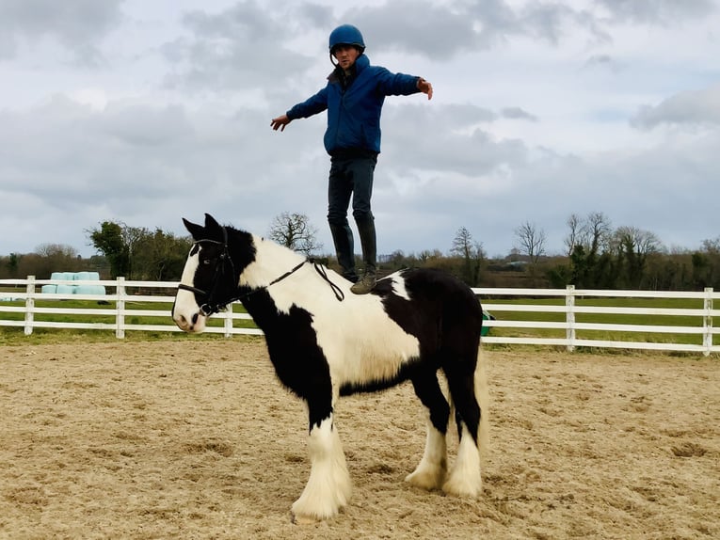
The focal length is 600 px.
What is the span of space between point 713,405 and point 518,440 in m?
3.26

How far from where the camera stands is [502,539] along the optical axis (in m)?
3.49

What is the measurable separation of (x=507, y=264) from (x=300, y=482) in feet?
76.8

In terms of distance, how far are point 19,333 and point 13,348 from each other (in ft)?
10.2

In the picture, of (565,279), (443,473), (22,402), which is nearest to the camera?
(443,473)

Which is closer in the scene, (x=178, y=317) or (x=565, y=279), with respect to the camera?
(x=178, y=317)

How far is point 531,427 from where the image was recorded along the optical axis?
248 inches

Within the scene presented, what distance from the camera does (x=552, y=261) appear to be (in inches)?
1313

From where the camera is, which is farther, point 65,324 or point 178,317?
point 65,324

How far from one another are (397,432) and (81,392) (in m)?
4.33

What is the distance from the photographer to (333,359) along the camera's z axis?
3.73 m

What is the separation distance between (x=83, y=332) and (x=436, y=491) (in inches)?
508

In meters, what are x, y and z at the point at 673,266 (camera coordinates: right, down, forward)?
(17.38, -0.18, 33.23)

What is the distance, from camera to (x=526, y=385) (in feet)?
28.1

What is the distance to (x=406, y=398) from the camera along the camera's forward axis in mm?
7754

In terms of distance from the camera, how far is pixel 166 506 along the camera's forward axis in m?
3.93

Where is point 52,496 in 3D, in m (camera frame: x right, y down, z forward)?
(-2.11, 1.55, 4.10)

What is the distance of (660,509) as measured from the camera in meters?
3.98

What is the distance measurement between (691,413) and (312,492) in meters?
5.23

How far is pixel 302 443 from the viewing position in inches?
222

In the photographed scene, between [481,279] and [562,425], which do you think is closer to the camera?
[562,425]

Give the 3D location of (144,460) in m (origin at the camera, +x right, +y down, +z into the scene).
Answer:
(-1.81, 1.60, 5.02)

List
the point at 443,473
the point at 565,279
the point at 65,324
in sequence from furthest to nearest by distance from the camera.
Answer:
the point at 565,279 > the point at 65,324 > the point at 443,473
